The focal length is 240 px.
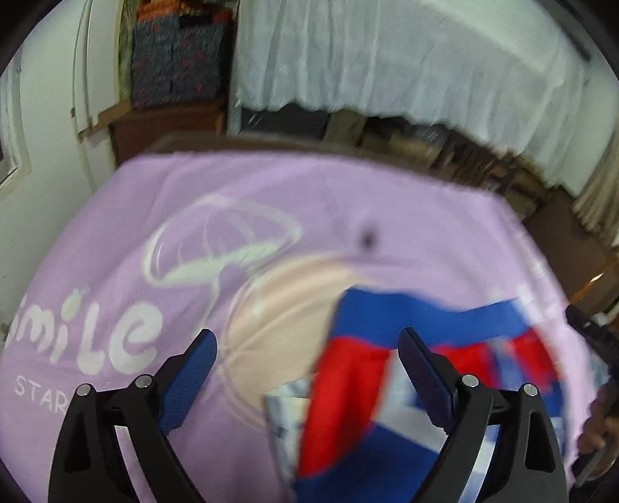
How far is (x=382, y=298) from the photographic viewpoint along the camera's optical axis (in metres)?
0.189

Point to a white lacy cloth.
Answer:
[406, 59]

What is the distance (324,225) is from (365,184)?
0.152 metres

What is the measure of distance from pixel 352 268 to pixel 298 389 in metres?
0.135

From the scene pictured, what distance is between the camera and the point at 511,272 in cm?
31.9

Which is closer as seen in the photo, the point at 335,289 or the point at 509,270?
the point at 335,289

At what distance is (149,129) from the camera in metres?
0.850

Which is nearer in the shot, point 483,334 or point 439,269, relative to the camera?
point 483,334

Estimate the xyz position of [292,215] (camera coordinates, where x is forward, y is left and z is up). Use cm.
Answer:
(29.3, 2.0, 4.3)

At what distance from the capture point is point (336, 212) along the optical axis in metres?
0.315

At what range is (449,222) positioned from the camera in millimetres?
373

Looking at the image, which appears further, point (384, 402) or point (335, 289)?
point (335, 289)

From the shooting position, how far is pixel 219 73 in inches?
32.97

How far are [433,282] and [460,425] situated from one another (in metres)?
0.234

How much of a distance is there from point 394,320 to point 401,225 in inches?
7.45

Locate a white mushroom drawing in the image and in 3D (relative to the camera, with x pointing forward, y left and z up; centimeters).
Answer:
(221, 248), at (23.4, 8.9, 0.3)

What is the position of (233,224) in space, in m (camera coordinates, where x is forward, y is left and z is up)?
(0.263, 0.086, 0.031)

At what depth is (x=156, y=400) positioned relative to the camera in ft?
0.189

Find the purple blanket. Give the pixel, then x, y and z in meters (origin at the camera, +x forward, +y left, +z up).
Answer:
[315,193], at (0.341, -0.009, 0.083)

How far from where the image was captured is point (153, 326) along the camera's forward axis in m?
0.161
